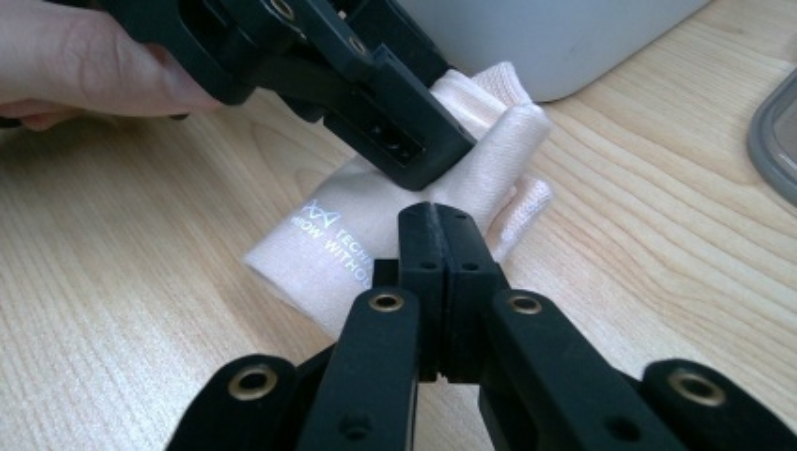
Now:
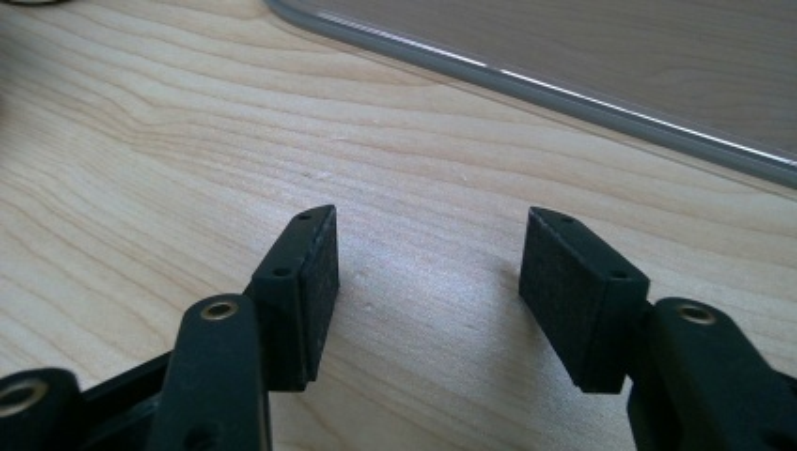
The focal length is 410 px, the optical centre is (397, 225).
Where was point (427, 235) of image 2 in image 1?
out of view
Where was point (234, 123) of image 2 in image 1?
[771, 326]
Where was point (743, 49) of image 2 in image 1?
out of view
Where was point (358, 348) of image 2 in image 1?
out of view
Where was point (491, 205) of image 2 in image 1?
out of view
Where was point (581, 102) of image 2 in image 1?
out of view
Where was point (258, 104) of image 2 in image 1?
[794, 309]
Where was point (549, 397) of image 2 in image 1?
out of view
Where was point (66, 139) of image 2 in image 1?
[584, 280]
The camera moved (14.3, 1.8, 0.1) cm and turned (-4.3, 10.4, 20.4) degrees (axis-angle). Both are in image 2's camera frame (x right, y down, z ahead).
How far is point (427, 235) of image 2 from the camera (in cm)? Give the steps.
Match in image 1: out of view, so can't triangulate
Depth: about 11.6 cm
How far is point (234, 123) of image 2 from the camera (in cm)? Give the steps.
Match in image 1: (771, 326)
Lens distortion: small
Corrected for the turn = (771, 326) rotated by (4.3, -10.4, -20.4) degrees = (657, 178)
Disparity in x = 657 - 234 = 423 px
Pixels from centre = 657 - 397 = 260 px
Depth = (focal length * move right - pixels from centre * move ahead) / disparity = (410 * 14.3 - 260 * 0.1) / 423 = (5863 - 26) / 423 = 5837 / 423 = 13.8 cm
